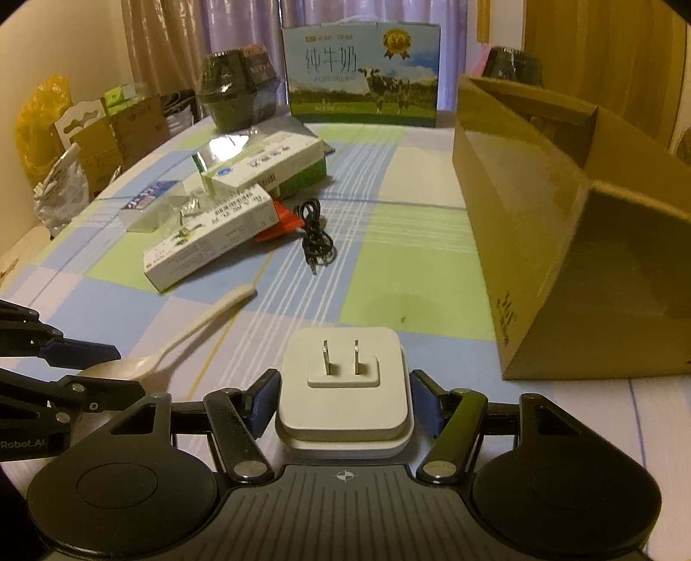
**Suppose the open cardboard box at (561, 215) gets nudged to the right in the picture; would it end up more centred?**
no

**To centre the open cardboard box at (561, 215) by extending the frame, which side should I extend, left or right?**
right

